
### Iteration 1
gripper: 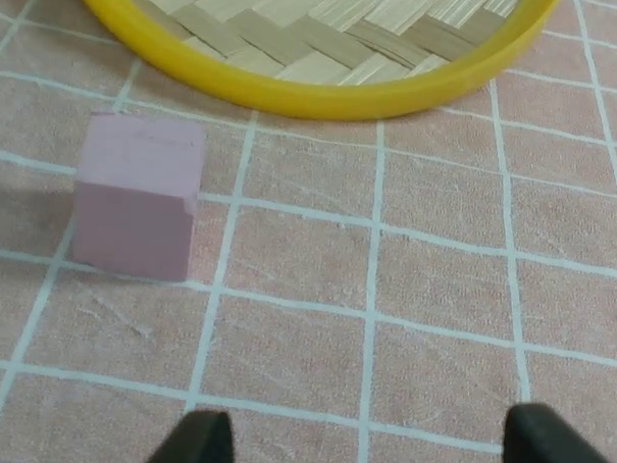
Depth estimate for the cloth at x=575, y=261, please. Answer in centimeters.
About 32.0 centimetres.
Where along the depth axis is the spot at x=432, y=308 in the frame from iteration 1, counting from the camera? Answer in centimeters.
About 29.4 centimetres.

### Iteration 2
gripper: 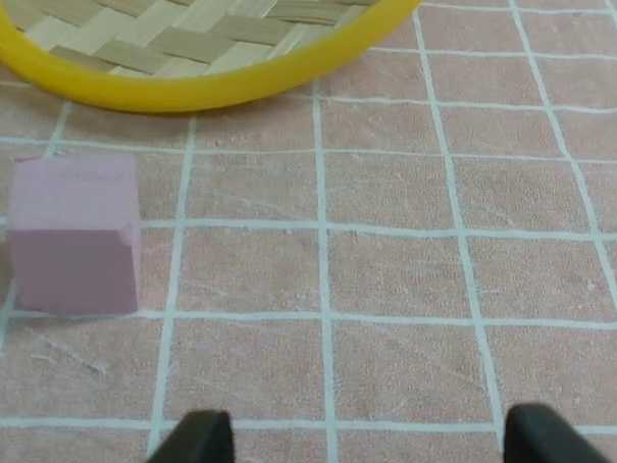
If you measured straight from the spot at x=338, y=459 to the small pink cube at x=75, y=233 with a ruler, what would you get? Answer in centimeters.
About 9.6 centimetres.
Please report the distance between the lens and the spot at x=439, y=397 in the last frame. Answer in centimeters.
About 26.6 centimetres.
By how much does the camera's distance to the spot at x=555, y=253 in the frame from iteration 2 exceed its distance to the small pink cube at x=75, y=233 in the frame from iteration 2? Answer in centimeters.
About 5.2 centimetres.
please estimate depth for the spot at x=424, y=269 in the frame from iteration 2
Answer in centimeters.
About 30.5 centimetres.
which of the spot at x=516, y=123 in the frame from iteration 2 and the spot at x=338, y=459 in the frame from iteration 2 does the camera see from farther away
The spot at x=516, y=123 in the frame from iteration 2.
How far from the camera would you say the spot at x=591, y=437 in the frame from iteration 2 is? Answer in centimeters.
About 25.9 centimetres.
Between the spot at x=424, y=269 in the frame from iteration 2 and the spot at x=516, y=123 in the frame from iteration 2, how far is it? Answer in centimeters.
About 9.6 centimetres.
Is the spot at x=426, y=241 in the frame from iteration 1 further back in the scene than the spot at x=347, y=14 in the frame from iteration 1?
No.
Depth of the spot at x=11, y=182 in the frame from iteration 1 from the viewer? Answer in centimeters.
About 30.5 centimetres.
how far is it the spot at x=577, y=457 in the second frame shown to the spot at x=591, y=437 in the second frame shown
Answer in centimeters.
About 17.2 centimetres.
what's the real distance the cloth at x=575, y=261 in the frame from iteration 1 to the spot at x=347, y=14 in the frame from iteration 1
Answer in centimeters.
About 13.7 centimetres.
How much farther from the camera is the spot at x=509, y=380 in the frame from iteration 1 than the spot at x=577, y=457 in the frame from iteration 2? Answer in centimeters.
17.9 centimetres.
